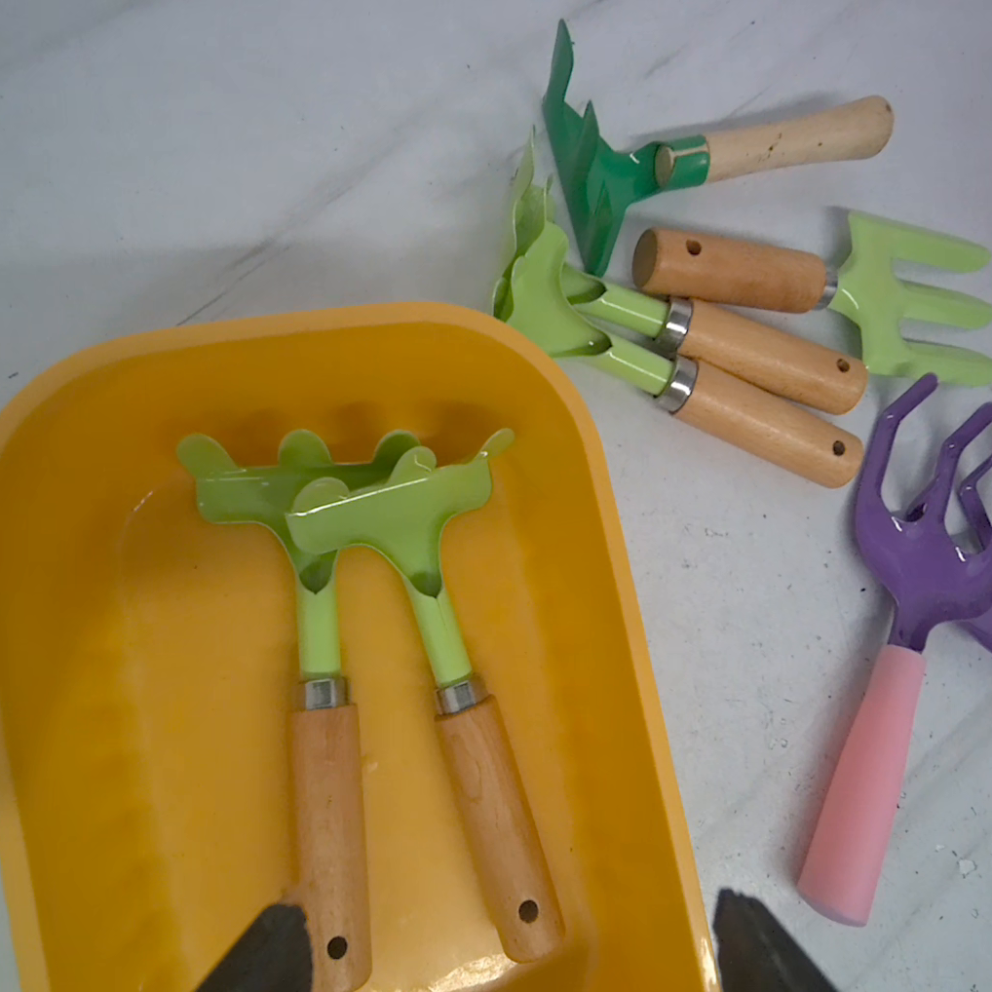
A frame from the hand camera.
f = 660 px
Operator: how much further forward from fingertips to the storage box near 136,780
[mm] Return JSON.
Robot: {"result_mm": 92}
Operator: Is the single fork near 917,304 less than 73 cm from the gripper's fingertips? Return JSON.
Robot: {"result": true}
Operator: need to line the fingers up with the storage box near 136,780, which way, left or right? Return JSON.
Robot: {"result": "left"}
